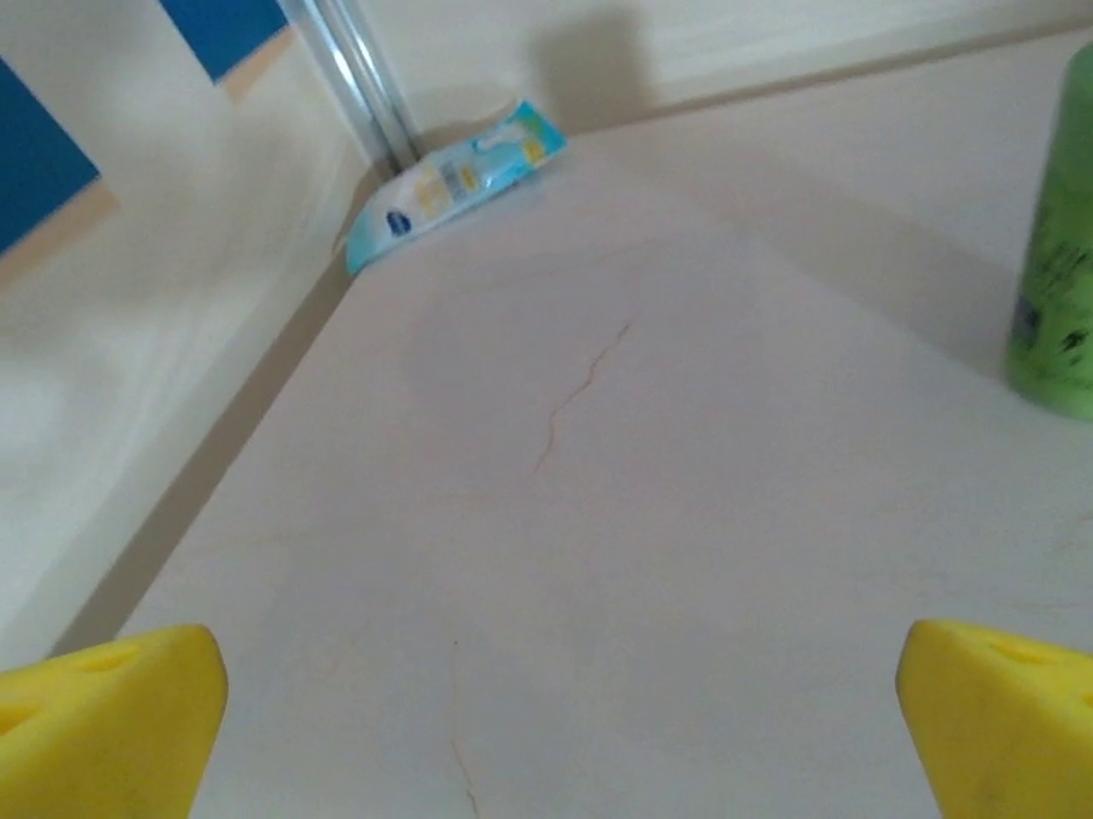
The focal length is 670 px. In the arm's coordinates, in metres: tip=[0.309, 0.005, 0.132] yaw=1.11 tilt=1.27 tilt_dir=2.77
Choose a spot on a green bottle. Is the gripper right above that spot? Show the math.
Green bottle: at (1049, 357)
Where the gripper would land: below the picture
Gap right in the picture ≈ 0.138 m
Gap up in the picture ≈ 0.121 m
Picture right, in the arm's axes = (cos(yaw), sin(yaw)) = (cos(1.11), sin(1.11)) = (0.445, 0.896)
Picture up, in the arm's axes = (-sin(yaw), cos(yaw)) = (-0.896, 0.445)
Move = gap right × picture right + gap up × picture up = 0.138 × (0.445, 0.896) + 0.121 × (-0.896, 0.445) = (-0.047, 0.177) m
Target = tip + move = (0.309, 0.005) + (-0.047, 0.177) = (0.262, 0.182) m
Distance to move = √((-0.047)² + 0.177²) = 0.183 m
Lined up (within 0.02 m)? 0.183 ≥ 0.02, so no
